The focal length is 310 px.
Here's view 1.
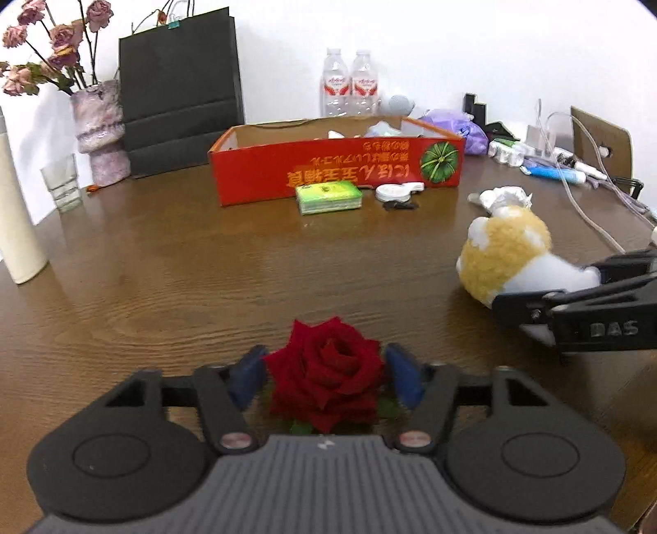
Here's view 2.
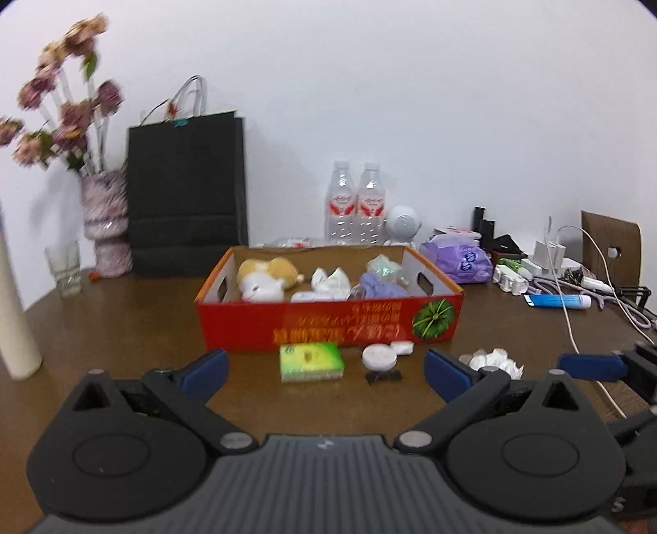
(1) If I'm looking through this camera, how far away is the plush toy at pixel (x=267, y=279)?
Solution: It's about 454 mm away.
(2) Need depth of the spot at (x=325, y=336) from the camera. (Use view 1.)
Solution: The depth is 132 mm.
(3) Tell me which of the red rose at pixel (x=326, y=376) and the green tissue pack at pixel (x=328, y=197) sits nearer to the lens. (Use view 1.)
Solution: It's the red rose.
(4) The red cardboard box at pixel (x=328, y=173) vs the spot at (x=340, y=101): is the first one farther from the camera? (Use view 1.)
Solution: No.
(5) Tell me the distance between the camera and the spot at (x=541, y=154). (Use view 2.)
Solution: 679 mm from the camera.
